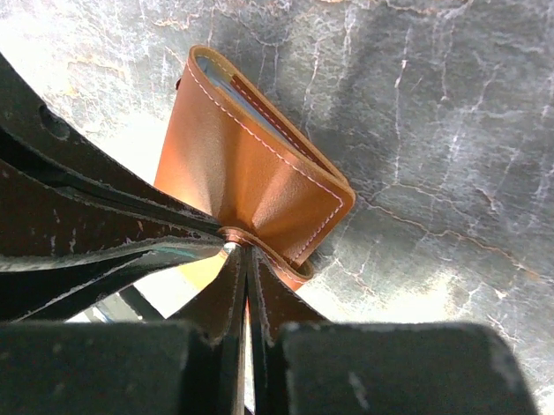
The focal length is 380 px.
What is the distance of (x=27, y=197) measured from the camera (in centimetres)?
6.8

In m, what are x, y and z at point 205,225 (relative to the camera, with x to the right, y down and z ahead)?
(-0.026, 0.006, 0.136)

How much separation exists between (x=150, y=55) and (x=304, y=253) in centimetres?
10.7

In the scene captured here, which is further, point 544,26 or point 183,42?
point 183,42

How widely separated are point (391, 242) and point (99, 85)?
0.557 ft

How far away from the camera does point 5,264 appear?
5.9 cm

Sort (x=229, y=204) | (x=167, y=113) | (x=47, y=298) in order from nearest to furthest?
(x=47, y=298) < (x=229, y=204) < (x=167, y=113)

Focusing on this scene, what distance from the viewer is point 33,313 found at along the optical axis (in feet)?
0.33

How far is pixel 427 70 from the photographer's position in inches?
3.84

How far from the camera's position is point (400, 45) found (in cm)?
9.9

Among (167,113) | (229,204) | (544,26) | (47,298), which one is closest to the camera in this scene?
(544,26)

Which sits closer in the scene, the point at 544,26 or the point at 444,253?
the point at 544,26

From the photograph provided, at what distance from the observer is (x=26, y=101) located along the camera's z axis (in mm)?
77

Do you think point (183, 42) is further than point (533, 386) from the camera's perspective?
Yes

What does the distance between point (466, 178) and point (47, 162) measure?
0.10 metres

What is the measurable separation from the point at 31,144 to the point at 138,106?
11.7 centimetres

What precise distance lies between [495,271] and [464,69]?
56 millimetres

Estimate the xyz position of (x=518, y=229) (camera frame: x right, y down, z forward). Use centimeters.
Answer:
(6.1, 0.6, 10.1)

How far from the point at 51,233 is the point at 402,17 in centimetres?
9.4

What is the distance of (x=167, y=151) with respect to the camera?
155mm

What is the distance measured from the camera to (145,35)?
158 millimetres

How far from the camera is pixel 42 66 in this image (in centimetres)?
23.2

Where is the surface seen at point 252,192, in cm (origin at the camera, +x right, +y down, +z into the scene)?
(-0.9, -0.5, 13.5)
